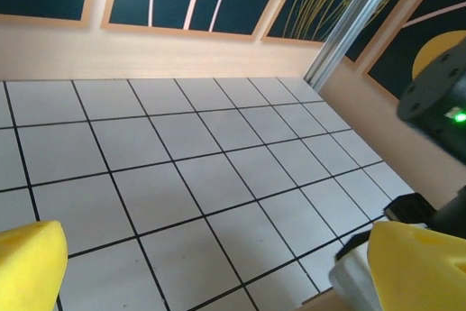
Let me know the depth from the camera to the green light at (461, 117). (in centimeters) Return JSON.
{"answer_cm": 18.9}
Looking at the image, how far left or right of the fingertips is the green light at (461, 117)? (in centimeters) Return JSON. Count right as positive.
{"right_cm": 13.2}
